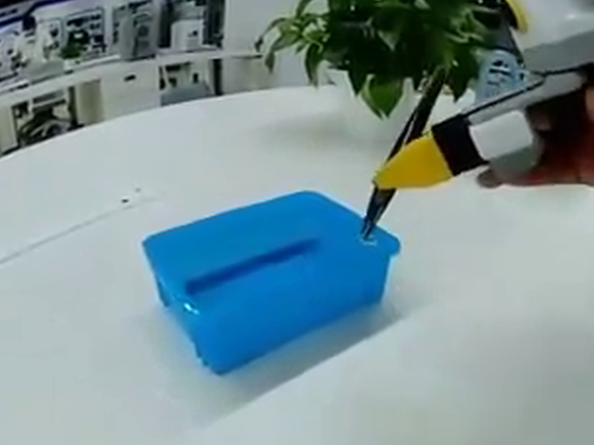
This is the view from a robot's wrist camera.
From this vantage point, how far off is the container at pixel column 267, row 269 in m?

0.356 m or so.

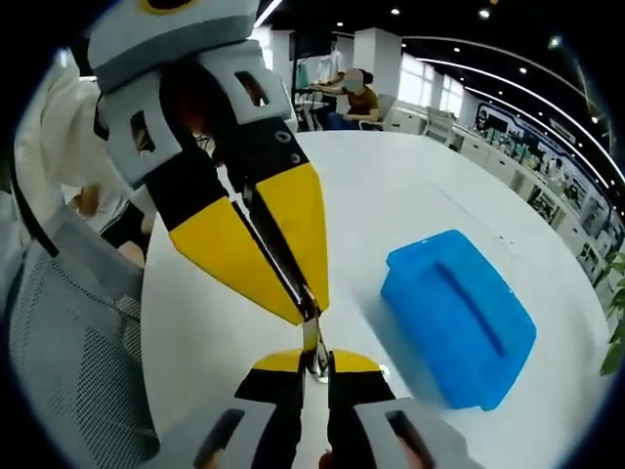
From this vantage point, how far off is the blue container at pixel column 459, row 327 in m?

0.170 m or so.

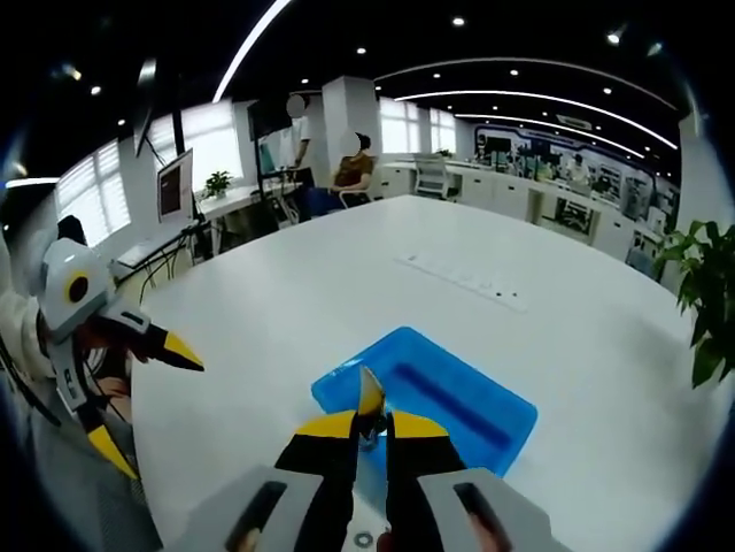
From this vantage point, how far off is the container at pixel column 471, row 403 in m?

0.206 m or so.

